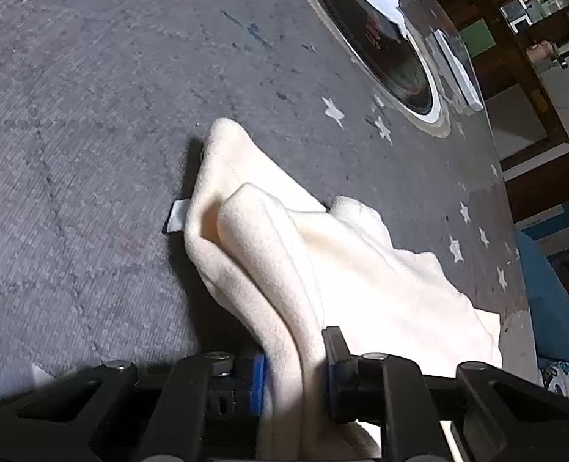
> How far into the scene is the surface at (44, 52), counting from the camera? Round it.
About 15 centimetres.
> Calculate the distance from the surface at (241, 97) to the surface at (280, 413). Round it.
About 16 centimetres.
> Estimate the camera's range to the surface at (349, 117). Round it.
About 31 centimetres.
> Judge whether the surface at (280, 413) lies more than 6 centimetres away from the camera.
Yes.
